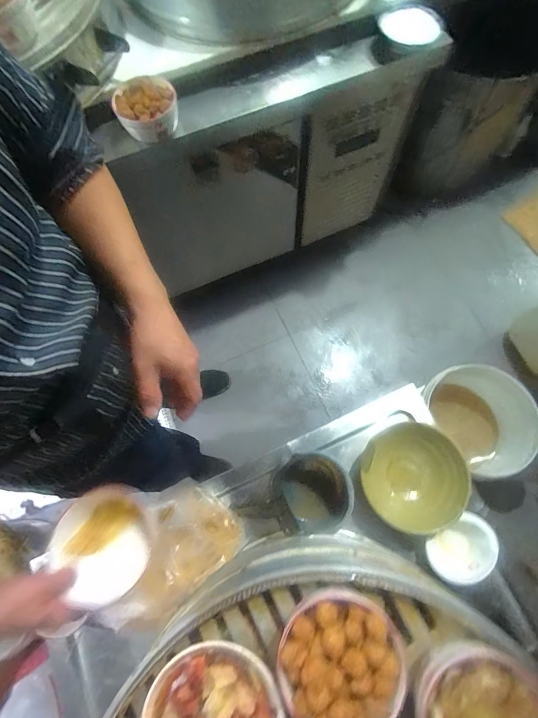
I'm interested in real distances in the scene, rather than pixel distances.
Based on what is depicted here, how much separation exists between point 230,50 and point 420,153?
1022mm

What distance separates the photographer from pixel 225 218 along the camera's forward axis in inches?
42.83

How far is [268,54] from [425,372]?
117.5cm

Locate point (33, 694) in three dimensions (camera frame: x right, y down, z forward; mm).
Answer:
(-496, 705, 727)

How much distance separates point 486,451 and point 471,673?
0.859m

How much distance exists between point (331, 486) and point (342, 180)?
3.150 feet

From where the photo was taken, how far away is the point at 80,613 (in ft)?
2.122

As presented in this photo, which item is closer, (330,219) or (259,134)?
(259,134)

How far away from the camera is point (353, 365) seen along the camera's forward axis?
4.793 feet

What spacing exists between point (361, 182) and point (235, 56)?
1.862ft

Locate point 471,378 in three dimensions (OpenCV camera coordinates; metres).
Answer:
(0.658, 0.062, 1.124)

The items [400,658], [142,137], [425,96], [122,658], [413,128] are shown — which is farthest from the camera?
[413,128]

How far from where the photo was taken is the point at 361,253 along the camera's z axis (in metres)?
1.525

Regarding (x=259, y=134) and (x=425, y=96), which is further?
(x=425, y=96)

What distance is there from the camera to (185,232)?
1.102 m

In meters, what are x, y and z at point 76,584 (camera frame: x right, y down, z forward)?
(-0.240, 0.281, 0.431)

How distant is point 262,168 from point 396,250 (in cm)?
82.1

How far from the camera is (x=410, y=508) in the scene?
677mm

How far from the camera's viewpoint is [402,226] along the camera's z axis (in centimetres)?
156.6

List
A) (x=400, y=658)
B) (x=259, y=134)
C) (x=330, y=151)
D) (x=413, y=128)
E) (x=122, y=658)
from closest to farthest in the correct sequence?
(x=400, y=658) → (x=122, y=658) → (x=259, y=134) → (x=330, y=151) → (x=413, y=128)

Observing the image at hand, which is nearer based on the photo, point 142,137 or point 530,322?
point 142,137

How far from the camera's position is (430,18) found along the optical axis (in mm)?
795

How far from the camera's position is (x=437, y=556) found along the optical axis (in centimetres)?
67.9
